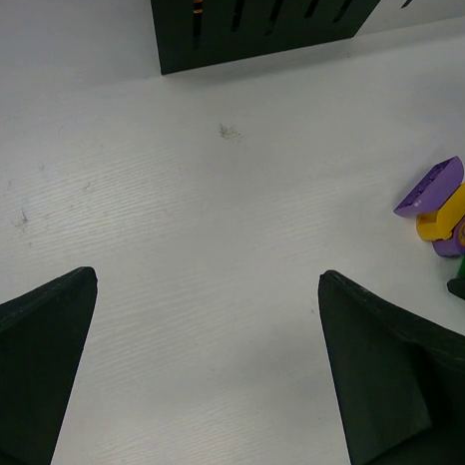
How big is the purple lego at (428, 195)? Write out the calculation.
Real size ~ 6.5 cm
Edge pixels: (409, 217), (460, 161)
Size in the image = sqrt((460 - 409)**2 + (217 - 161)**2) = 76 px
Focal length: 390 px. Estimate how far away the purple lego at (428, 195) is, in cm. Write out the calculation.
Distance = focal length * real size / size in the image = 390 * 6.5 / 76 = 33.4 cm
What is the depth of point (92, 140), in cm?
34.7
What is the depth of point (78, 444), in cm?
32.6
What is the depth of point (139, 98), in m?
0.354
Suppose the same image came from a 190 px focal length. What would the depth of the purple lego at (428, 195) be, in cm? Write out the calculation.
Distance = focal length * real size / size in the image = 190 * 6.5 / 76 = 16.2 cm
